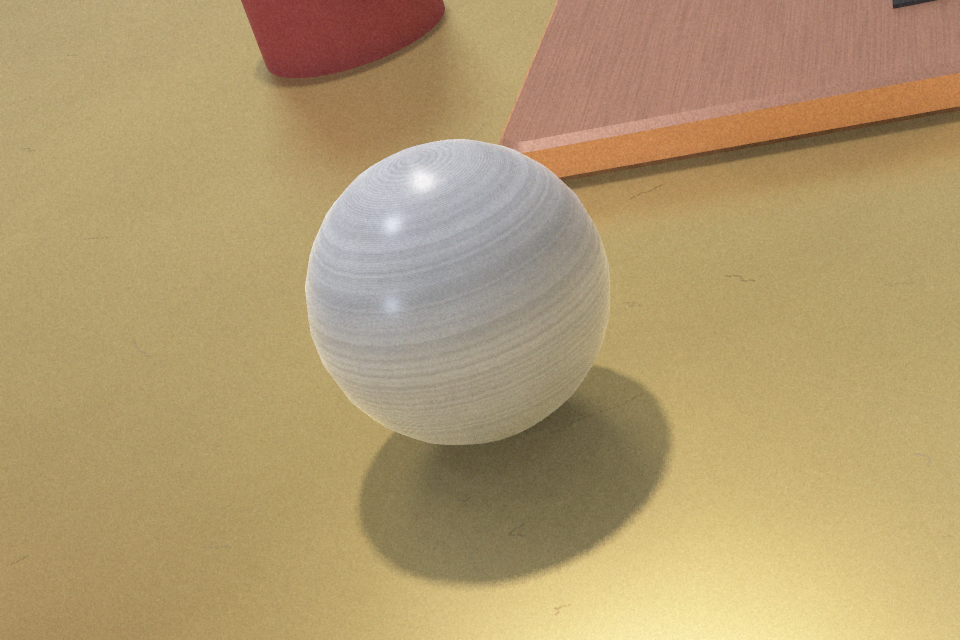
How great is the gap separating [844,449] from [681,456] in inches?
1.15

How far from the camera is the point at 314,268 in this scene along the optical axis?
12.64 inches

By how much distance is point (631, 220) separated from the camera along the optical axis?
40.0 centimetres

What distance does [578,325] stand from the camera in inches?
12.39

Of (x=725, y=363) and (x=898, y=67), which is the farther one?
(x=898, y=67)

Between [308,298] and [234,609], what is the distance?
57 millimetres

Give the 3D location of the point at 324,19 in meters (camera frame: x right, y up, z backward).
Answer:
(-0.046, 0.089, -0.531)

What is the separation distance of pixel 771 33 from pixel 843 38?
0.021 m

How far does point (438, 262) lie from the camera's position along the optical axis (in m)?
0.305

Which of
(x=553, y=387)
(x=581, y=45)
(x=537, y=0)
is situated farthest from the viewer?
(x=537, y=0)

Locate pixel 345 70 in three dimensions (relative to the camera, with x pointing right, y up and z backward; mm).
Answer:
(-41, 75, -539)

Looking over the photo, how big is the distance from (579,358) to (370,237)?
0.043m

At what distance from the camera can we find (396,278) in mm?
306

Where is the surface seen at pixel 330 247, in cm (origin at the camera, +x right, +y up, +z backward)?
(-2.7, 1.3, -31.7)

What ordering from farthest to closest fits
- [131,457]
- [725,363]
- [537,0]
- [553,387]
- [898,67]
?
[537,0] > [898,67] > [131,457] > [725,363] > [553,387]

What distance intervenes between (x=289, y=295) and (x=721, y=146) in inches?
4.19

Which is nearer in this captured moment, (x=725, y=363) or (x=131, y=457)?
(x=725, y=363)

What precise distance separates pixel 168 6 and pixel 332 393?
1.051 ft

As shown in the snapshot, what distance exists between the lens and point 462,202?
1.012 ft

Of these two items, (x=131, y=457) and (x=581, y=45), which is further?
(x=581, y=45)

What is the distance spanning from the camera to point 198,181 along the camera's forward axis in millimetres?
497

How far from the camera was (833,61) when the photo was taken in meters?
0.412

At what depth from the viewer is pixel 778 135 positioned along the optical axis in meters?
0.408
